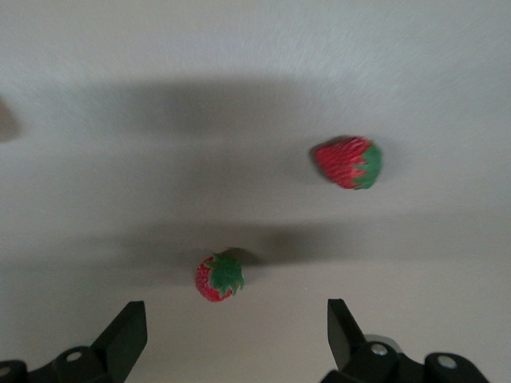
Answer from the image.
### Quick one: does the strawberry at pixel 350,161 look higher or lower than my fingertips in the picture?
In the picture, the strawberry at pixel 350,161 appears higher than the fingertips.

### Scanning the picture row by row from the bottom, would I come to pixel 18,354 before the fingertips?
Yes.

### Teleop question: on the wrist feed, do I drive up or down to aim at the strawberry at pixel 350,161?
Go up.

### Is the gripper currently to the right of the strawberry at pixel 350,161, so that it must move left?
No

